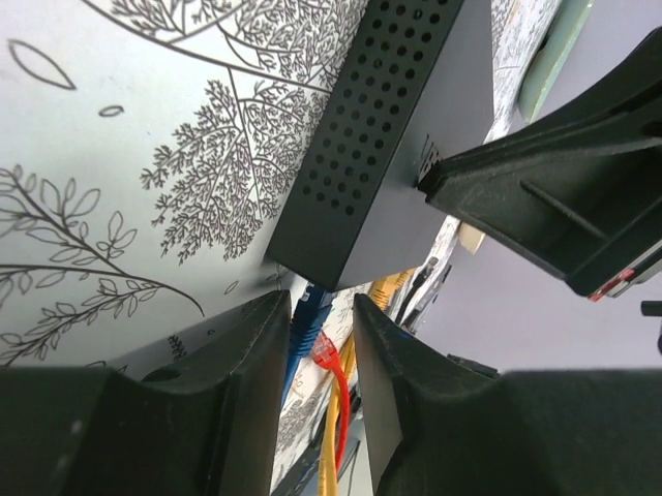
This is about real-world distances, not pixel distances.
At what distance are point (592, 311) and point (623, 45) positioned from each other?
1.338 feet

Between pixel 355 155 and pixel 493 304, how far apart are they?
0.737 metres

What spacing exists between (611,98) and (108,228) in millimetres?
179

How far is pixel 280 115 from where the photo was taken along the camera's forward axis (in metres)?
0.100

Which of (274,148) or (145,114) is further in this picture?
(274,148)

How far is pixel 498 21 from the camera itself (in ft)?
0.819

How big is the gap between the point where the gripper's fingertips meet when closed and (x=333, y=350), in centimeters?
7.2

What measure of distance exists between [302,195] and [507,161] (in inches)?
2.98

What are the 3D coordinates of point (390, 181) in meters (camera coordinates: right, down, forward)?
(0.020, -0.021, 0.119)

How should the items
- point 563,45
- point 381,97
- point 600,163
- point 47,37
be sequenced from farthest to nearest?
point 563,45 > point 600,163 > point 381,97 > point 47,37

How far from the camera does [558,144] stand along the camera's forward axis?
14.4 centimetres

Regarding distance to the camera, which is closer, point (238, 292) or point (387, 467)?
point (387, 467)

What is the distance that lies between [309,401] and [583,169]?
0.692 ft

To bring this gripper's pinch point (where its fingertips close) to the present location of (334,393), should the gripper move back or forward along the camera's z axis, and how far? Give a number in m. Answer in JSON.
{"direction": "forward", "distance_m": 0.134}

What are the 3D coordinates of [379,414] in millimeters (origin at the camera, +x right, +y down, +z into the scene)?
(10, 29, 72)

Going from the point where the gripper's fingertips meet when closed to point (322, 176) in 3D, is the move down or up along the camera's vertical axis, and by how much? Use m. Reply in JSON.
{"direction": "up", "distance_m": 0.040}

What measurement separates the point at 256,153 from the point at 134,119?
0.036m

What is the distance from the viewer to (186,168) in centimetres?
8.1

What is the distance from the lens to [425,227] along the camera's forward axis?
0.199m

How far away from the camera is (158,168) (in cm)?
7.5

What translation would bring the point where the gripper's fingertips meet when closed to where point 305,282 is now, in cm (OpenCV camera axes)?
(-0.6, -0.5, 1.7)

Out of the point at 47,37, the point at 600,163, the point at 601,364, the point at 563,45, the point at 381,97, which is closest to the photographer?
the point at 47,37

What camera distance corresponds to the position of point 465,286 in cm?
78.6

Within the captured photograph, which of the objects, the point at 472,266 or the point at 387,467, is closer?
the point at 387,467

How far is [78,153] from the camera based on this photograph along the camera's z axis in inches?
2.39

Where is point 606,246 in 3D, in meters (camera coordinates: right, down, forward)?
(0.115, -0.002, 0.163)

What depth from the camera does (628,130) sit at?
5.58 inches
